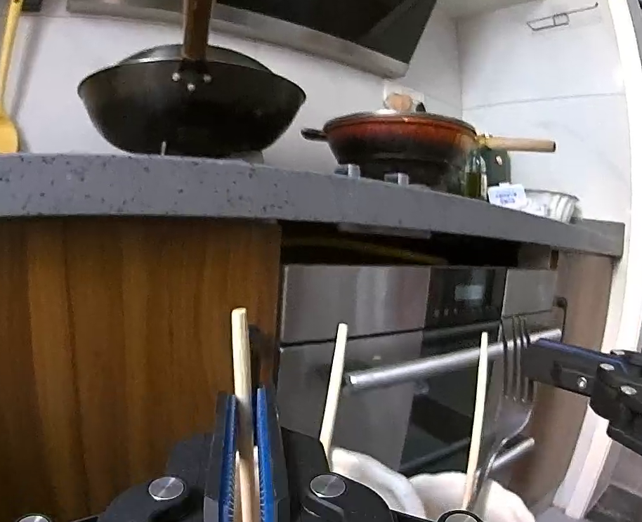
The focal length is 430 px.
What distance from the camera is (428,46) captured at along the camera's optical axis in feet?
4.272

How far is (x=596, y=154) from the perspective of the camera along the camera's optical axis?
1.018m

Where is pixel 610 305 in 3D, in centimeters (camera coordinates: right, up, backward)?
(80.4, -10.0, -99.3)

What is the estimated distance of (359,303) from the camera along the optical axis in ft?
1.469

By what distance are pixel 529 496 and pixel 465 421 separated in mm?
505

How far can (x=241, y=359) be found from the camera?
134mm

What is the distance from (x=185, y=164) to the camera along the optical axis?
29.9 cm

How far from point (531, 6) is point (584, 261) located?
2.852 ft

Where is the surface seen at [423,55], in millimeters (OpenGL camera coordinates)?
(359, 675, -1289)

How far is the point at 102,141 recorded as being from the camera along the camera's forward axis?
774mm

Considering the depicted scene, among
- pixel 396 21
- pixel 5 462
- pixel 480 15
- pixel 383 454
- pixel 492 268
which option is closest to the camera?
pixel 5 462

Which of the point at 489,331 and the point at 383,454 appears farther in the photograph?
the point at 489,331

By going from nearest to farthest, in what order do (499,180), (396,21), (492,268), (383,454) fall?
(383,454) → (492,268) → (396,21) → (499,180)

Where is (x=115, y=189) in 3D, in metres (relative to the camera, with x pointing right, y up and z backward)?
(-0.139, 0.052, -0.271)

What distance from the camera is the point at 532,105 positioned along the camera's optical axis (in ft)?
3.868

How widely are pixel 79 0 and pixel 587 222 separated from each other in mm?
1336

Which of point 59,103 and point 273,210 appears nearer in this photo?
point 273,210

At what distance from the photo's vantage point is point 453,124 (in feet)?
2.515

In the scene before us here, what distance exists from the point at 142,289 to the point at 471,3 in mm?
1465

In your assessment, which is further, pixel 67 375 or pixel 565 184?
pixel 565 184

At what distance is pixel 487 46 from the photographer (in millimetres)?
1286

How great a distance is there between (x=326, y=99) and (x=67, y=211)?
0.934 meters

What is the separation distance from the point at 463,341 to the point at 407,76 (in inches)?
37.78
